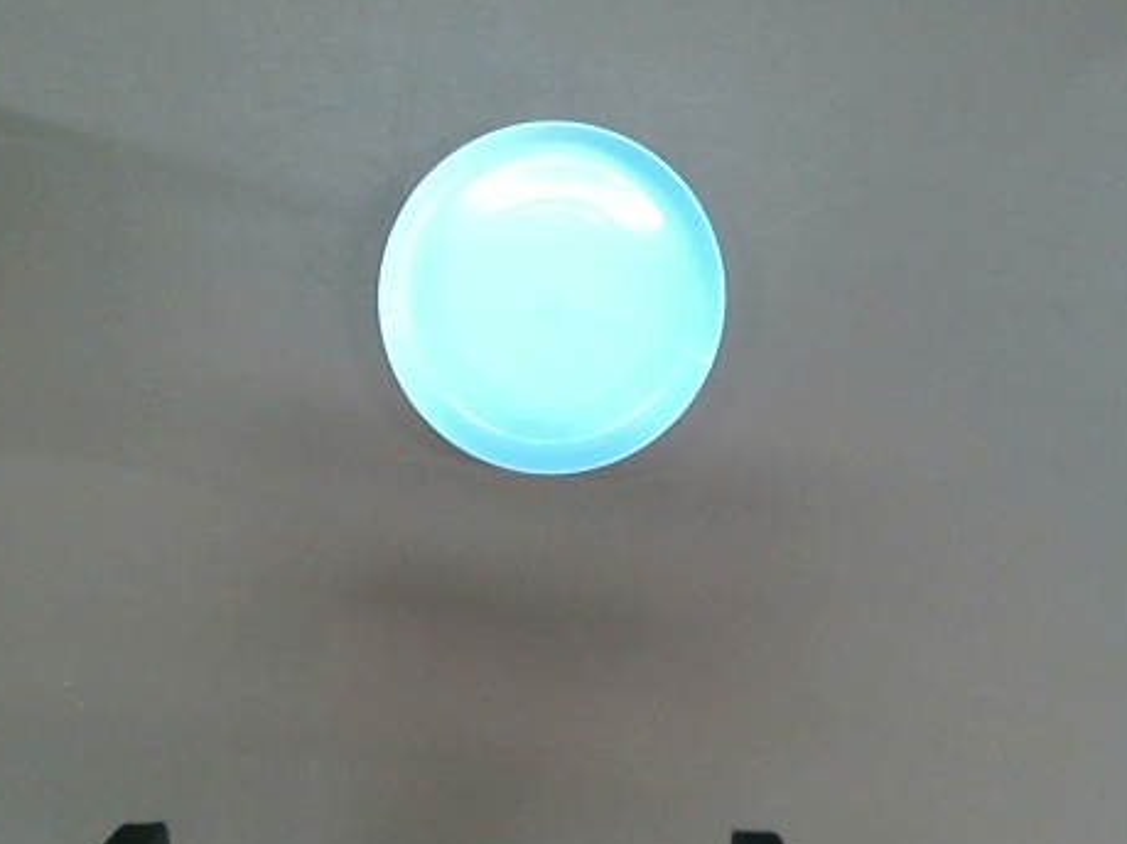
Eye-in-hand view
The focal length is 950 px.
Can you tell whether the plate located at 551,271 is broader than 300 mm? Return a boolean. false
